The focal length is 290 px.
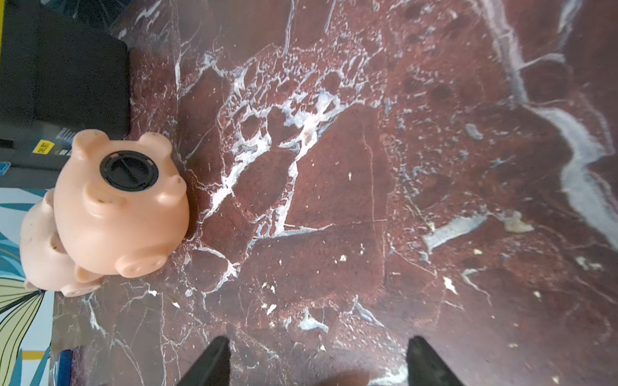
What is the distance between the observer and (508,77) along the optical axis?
140 mm

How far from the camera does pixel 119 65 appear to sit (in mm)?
419

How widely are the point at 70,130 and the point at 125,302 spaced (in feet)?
0.72

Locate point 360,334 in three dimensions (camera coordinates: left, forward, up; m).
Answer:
(-0.032, 0.182, -0.083)

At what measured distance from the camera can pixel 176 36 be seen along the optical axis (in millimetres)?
352

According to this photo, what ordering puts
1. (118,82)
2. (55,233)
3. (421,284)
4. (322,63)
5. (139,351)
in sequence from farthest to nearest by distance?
1. (118,82)
2. (139,351)
3. (55,233)
4. (322,63)
5. (421,284)

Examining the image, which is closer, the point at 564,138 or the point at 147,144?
the point at 564,138

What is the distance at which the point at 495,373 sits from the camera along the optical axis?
138 mm

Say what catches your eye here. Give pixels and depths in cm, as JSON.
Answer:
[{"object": "yellow-and-black toolbox", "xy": [1, 80], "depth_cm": 30.6}, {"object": "black plug", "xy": [128, 172], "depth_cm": 25.8}]

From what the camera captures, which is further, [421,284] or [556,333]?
[421,284]

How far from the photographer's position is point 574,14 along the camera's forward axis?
0.13 m

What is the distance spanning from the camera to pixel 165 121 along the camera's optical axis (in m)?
0.35

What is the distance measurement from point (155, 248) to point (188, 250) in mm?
49

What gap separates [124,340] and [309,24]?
0.42 meters

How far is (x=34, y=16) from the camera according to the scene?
338 mm

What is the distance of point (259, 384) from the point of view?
23.3 centimetres

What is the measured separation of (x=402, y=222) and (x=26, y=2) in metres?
0.47

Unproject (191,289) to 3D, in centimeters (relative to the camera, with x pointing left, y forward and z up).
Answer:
(11.8, 29.8, -9.1)
